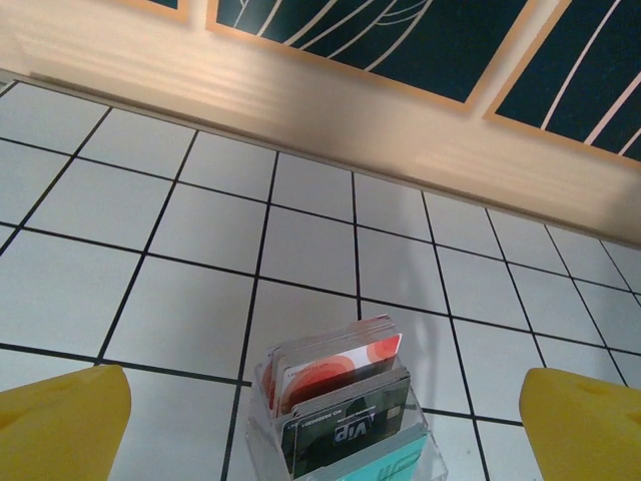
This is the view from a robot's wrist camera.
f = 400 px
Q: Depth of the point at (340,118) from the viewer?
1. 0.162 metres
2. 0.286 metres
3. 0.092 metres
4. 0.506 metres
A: 4
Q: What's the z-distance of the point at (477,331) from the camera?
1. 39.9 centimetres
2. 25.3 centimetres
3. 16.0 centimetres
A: 1
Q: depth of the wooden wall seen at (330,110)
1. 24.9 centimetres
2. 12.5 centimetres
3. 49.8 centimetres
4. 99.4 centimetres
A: 3
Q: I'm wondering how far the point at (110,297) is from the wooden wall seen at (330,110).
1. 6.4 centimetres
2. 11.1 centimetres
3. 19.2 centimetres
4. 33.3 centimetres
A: 4
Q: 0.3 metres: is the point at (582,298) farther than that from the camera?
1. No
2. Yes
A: 2
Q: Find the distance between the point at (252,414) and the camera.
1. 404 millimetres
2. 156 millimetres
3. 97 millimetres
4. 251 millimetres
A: 4
